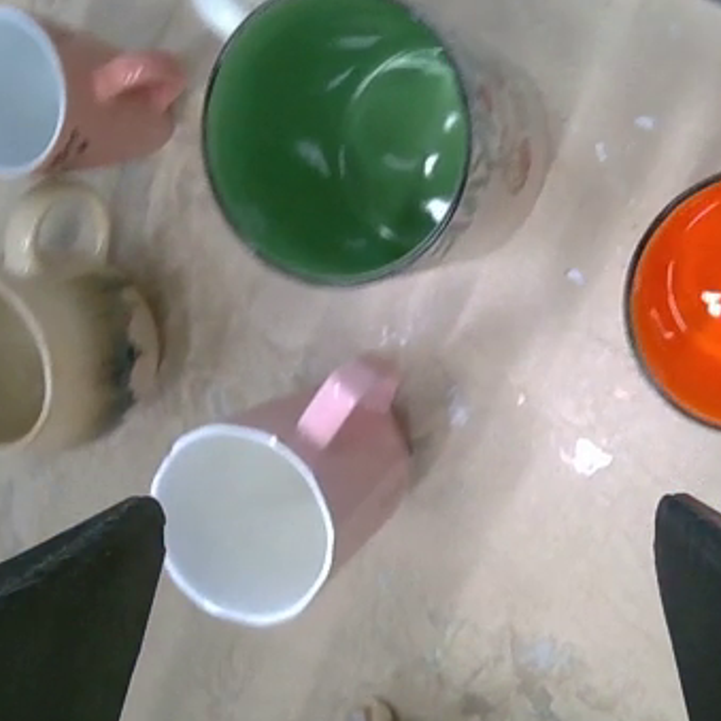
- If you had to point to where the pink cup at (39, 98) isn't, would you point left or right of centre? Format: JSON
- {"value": "right"}
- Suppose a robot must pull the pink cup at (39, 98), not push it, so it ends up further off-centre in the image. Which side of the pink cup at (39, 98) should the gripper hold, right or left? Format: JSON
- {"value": "left"}
